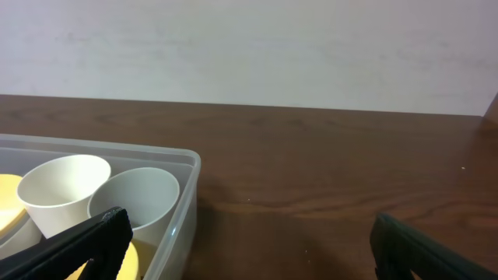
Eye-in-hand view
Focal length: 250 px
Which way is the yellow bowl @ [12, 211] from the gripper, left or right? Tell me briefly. Looks like left.
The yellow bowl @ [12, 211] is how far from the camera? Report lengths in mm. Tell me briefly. Approximately 228 millimetres.
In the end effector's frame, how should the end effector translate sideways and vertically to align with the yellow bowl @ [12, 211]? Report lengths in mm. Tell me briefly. Shift 214 millimetres left and 84 millimetres down.
